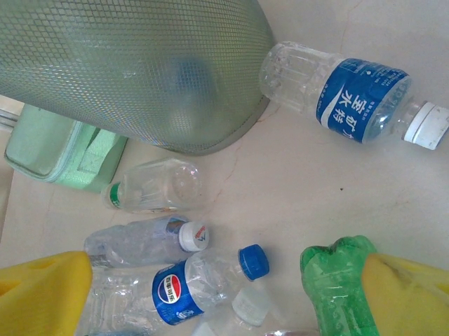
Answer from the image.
(1) After mirroring the image top-to-bottom, on which side of the gripper, left or right, would the white cap at pixel <429, 125> sit?
Solution: right
(2) Which of the two gets the smaller horizontal pixel coordinate, the green bottle at pixel <331, 269> or the white cap at pixel <429, 125>?
Solution: the green bottle
(3) If the green bottle at pixel <331, 269> were slid straight up to the top edge of the photo, would it still be in the left half?
Solution: no
